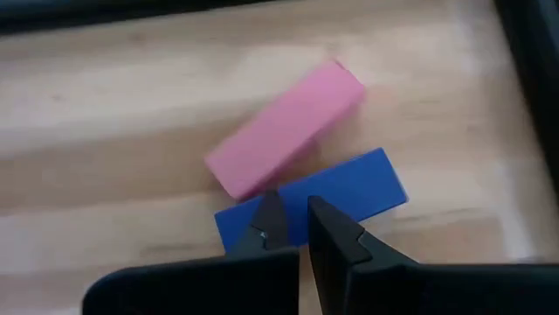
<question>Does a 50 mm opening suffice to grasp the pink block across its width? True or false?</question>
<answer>True</answer>
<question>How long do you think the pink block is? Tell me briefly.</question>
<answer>Roughly 75 mm at its longest.</answer>
